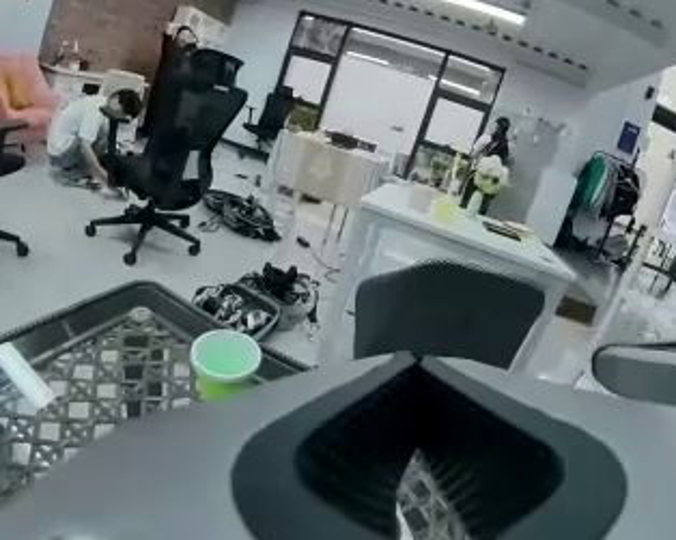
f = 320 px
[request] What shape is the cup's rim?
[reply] The cup's rim is round.
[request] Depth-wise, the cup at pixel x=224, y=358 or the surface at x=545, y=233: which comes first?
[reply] the cup at pixel x=224, y=358
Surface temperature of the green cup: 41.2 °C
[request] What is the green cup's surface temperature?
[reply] The green cup's surface temperature is 41.2 °C.
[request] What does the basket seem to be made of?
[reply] The basket seems to be made of plastic.
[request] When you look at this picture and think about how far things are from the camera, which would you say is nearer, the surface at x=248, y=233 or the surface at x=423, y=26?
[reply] the surface at x=248, y=233
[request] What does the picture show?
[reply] It shows a tilted view of a bright office with desks, black swivel chairs, bags on the floor and a person crouching at the left, with a lattice basket and a green cup in the foreground.
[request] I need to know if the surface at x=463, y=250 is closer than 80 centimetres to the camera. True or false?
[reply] false
